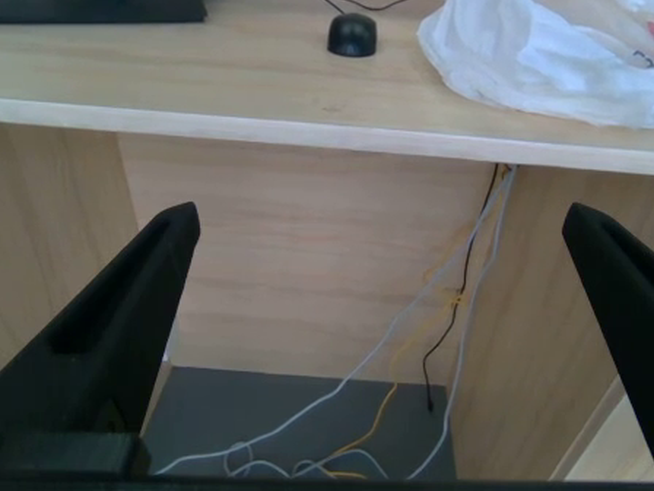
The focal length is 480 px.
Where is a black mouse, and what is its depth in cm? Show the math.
Location: (352, 37)
Opposite edges: (329, 35), (375, 35)
Apparent size = 375 − 329 = 46 px
Physical size ≈ 5.0 cm
Depth = focal length × physical size ÷ apparent size = 480 × 5.0 ÷ 46 = 52.2 cm
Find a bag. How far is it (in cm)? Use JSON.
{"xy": [594, 44], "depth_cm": 33.1}
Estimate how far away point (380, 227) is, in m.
1.039
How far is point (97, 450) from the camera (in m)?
0.066
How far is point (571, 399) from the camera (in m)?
0.678
